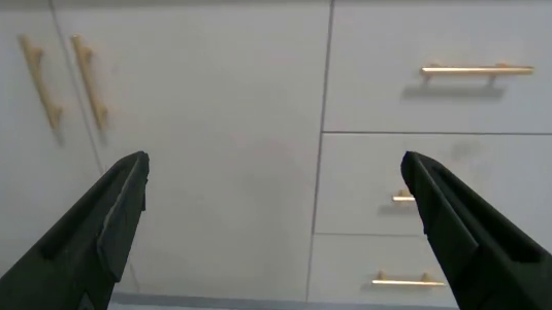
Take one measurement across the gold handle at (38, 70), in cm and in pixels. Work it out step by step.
True size ≈ 13.8 cm
Opposite edges: (28, 38), (57, 125)
Size in the image = √((57 − 28)² + (125 − 38)²) = 92 px
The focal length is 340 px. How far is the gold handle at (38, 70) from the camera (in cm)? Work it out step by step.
Distance = focal length × true size / size in the image = 340 × 13.8 / 92 = 51.0 cm
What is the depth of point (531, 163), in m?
0.560
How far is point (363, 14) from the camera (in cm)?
44.4
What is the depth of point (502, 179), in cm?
57.9
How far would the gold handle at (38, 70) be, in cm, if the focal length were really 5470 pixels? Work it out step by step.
Distance = focal length × true size / size in the image = 5470 × 13.8 / 92 = 820.5 cm
